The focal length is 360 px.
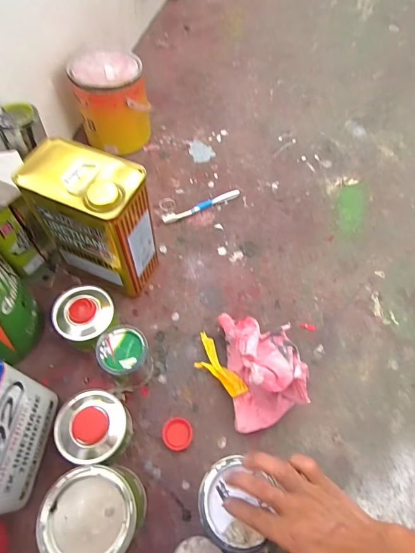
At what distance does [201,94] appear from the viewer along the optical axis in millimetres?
1006

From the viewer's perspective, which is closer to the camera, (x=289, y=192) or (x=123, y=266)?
(x=123, y=266)

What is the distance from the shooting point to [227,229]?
781 mm

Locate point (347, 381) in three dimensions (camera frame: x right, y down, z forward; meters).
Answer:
(0.245, 0.184, 0.628)

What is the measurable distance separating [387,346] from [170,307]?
0.406 m

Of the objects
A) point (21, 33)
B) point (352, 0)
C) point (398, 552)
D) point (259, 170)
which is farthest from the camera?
point (352, 0)

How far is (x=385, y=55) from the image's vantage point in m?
1.117

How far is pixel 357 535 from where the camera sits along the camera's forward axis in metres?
0.365

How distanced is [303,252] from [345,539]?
1.653 feet

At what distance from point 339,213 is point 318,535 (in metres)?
0.630

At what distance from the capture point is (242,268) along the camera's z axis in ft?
2.404

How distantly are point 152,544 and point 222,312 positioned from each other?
376 mm

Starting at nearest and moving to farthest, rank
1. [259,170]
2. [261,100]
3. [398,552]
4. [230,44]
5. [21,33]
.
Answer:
[398,552], [21,33], [259,170], [261,100], [230,44]

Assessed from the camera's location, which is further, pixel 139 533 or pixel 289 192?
pixel 289 192

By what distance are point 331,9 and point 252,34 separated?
347mm

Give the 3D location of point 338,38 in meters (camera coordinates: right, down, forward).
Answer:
(0.422, -0.769, 1.164)

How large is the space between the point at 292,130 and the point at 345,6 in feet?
2.429

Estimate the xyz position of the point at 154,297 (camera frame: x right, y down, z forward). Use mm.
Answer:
(-103, 41, 697)

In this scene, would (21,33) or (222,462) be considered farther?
(21,33)

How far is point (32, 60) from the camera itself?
2.358 ft

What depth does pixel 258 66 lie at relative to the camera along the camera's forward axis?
1.078 m

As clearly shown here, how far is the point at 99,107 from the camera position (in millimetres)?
763

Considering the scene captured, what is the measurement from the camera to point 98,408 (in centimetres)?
52.1
